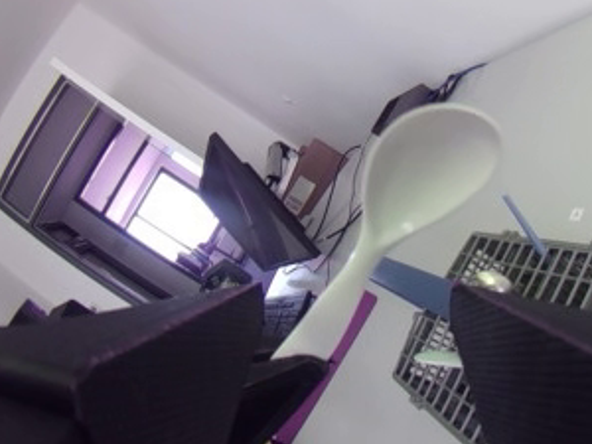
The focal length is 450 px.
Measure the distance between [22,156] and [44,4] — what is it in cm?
111.7

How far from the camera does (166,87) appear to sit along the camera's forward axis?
2.595m

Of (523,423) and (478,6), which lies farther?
(478,6)

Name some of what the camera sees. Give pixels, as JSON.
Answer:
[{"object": "white spoon", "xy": [411, 184]}]

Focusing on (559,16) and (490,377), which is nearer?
(490,377)

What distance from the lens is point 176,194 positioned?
3.564 metres

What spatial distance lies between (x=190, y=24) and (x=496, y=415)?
6.482ft

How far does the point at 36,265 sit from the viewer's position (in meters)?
2.651

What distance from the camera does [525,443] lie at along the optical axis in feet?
0.236

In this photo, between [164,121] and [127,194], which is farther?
[127,194]

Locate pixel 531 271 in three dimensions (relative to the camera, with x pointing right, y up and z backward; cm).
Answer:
(15.7, -3.6, -27.2)

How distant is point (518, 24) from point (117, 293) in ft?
9.084

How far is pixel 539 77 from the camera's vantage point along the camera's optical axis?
2.078 feet

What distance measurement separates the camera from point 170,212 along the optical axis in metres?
3.571

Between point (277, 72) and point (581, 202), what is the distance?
150.5 centimetres

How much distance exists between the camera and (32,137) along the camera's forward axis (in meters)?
2.662

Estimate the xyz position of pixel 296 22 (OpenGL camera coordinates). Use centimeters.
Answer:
(-0.9, 59.0, -124.6)

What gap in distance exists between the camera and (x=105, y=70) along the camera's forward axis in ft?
8.355
